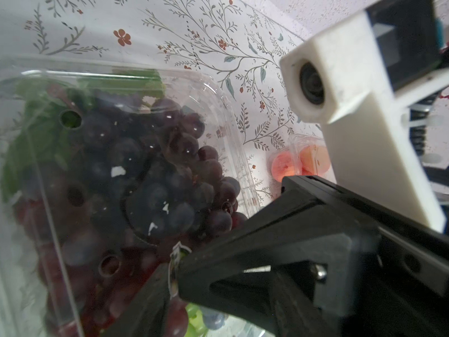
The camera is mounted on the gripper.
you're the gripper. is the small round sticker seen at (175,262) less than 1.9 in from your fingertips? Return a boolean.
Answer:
True
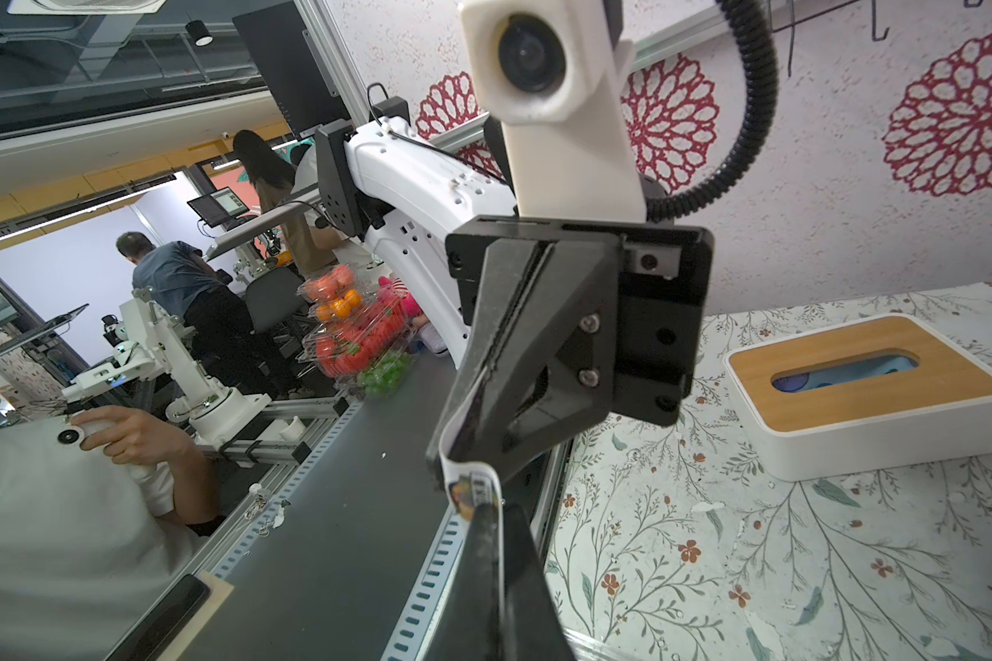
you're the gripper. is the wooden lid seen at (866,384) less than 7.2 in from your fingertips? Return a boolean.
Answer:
False
